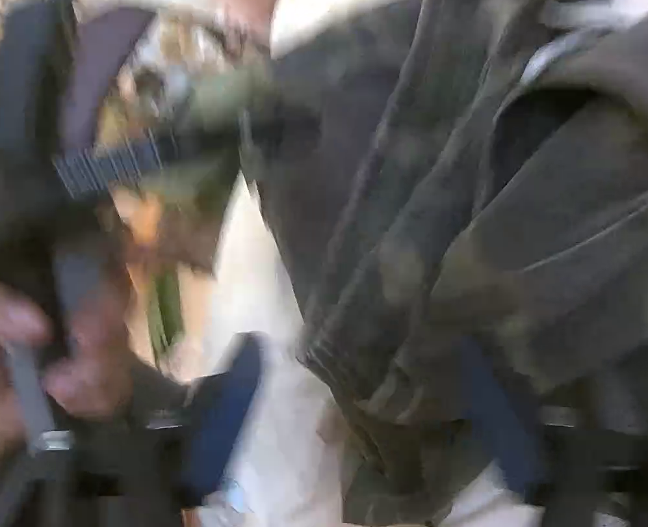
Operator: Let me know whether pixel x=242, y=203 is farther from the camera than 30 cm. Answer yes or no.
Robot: yes
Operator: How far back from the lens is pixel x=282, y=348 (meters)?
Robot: 0.284
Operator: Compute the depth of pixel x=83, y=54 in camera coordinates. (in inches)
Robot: 22.4
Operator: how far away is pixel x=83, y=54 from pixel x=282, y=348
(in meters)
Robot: 0.673
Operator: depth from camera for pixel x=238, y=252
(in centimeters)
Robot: 35.0
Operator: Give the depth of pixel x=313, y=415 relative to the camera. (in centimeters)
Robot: 24.9
